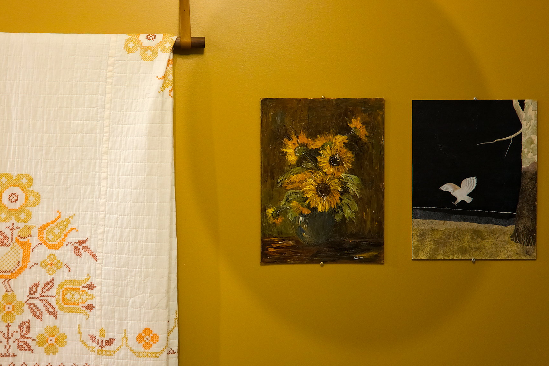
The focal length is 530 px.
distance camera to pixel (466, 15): 1.34 m
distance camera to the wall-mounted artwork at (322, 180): 1.31 m
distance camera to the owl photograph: 1.33 m
